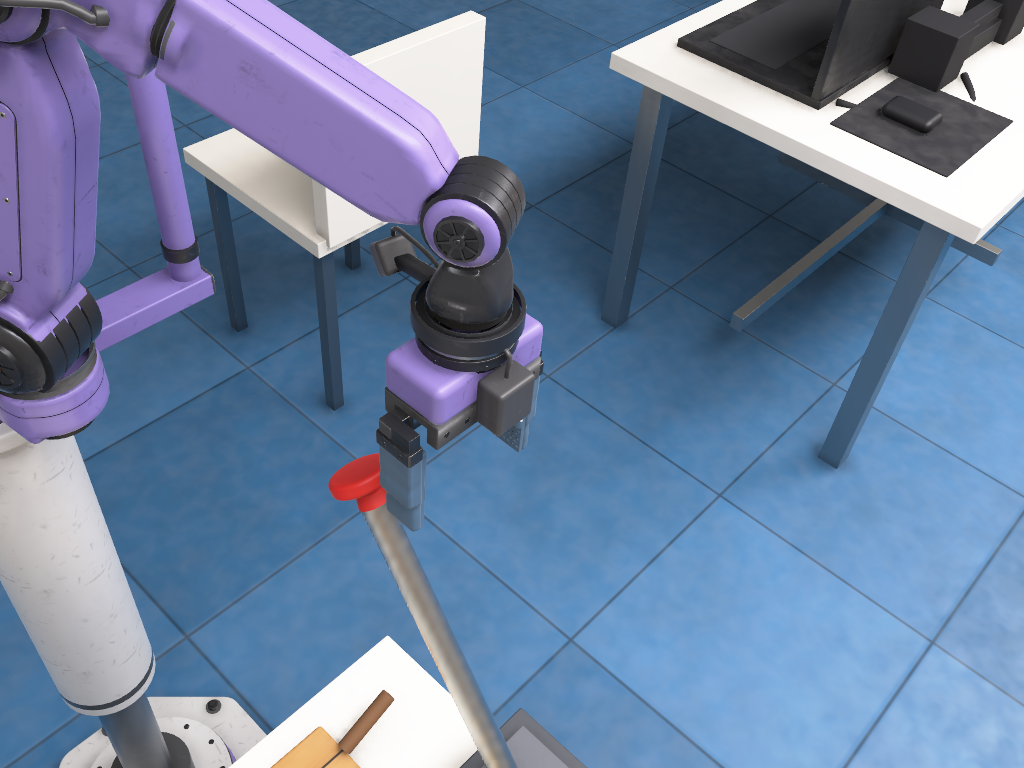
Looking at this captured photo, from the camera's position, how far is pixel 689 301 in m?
2.570

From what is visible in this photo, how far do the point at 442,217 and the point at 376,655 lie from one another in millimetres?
672

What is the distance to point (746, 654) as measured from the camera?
183.5 cm

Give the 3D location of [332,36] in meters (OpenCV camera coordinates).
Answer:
(-0.645, -1.248, 3.486)

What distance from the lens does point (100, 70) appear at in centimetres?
319.6

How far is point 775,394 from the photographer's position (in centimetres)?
234.2

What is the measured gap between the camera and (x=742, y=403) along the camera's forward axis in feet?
7.586

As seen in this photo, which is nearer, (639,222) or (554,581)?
(554,581)

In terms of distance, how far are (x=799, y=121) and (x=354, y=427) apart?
3.688 feet

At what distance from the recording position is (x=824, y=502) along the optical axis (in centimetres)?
211.4

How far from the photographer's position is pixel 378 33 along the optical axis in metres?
3.529

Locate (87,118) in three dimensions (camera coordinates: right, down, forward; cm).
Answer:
(-25.2, -15.8, 57.6)

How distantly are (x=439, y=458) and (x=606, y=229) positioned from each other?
0.986 metres

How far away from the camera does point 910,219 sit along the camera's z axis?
2562 mm

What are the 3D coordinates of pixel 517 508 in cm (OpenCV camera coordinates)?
(1.2, 26.2, 204.0)

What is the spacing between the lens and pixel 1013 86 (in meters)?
2.002

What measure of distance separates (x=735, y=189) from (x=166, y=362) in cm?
173.5

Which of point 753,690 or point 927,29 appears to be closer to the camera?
point 753,690

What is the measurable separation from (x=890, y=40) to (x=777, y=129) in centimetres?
39.4

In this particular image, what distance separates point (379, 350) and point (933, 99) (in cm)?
132.4

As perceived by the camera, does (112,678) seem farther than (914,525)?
No

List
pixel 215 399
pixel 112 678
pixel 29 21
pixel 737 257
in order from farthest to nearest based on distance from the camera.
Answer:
pixel 737 257 → pixel 215 399 → pixel 112 678 → pixel 29 21

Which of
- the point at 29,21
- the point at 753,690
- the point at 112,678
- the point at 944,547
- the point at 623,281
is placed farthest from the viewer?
the point at 623,281
